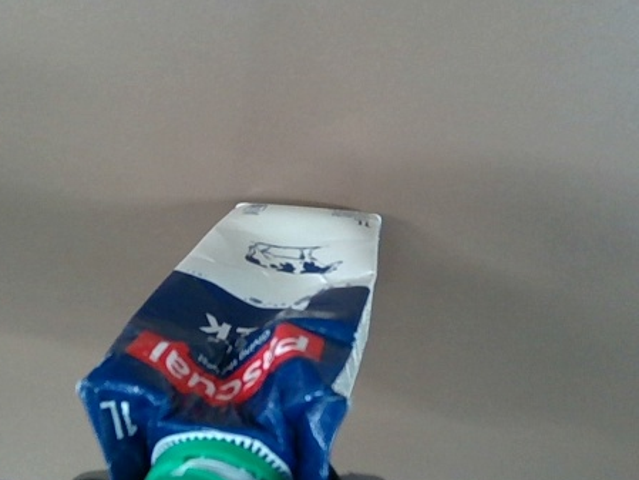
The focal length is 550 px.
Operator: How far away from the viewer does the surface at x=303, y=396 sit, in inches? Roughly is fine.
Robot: 4 inches
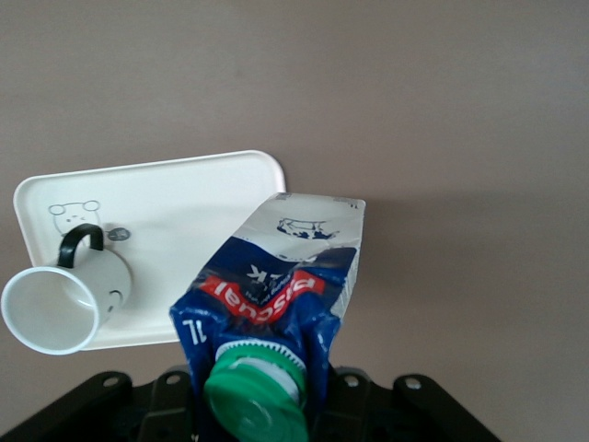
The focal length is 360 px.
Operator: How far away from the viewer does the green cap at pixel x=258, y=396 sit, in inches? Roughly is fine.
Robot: 4 inches
